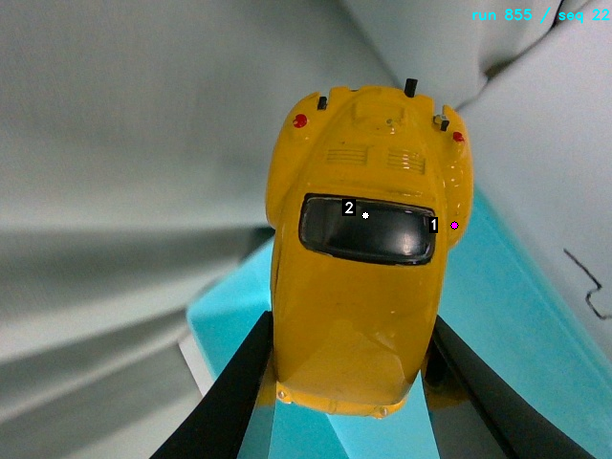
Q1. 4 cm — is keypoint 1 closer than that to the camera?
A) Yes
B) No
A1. B)

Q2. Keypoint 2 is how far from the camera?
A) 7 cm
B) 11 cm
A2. A)

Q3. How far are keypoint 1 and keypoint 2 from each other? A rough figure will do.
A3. 2 cm

